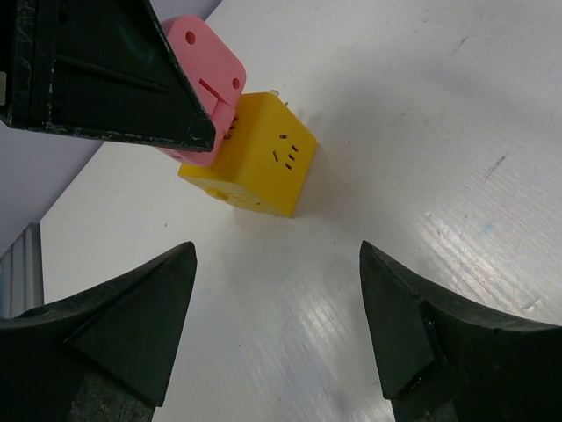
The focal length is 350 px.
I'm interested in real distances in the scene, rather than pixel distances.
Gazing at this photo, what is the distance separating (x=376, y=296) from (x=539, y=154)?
0.383ft

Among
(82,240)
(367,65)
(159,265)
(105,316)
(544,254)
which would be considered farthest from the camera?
(82,240)

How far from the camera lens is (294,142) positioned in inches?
8.86

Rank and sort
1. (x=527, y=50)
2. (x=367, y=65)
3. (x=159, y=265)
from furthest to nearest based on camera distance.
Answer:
(x=367, y=65)
(x=527, y=50)
(x=159, y=265)

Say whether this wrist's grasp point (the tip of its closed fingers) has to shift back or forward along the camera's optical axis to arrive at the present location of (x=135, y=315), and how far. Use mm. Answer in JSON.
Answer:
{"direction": "back", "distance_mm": 55}

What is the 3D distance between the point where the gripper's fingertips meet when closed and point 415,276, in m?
0.06

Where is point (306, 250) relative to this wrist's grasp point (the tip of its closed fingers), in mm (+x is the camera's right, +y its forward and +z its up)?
(17, 69, -7)

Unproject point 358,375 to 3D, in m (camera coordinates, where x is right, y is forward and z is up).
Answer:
(0.036, 0.174, -0.084)

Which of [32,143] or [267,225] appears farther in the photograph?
[32,143]

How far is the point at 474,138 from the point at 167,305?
17.3cm

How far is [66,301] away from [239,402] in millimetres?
152

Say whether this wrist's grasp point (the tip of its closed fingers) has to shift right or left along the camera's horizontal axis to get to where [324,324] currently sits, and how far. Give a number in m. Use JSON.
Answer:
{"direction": "right", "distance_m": 0.026}

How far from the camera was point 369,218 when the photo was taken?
20.2 centimetres

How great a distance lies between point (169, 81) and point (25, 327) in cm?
11.4

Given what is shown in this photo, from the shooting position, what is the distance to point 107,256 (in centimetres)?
34.2

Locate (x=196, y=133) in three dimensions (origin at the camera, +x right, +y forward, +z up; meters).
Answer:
(-0.043, 0.163, 0.036)

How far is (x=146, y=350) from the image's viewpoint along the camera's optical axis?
10.1 centimetres

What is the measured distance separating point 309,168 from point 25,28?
17.1 cm

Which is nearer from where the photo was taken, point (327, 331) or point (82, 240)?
point (327, 331)

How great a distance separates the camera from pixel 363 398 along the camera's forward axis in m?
0.17

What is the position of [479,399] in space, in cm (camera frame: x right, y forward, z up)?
(3.3, 5.9, -3.3)

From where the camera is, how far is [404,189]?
197 millimetres

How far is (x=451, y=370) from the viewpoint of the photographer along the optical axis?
64 millimetres

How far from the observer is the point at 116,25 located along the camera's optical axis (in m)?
0.12

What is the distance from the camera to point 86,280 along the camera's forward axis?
0.35m

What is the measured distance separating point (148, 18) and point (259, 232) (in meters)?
0.15
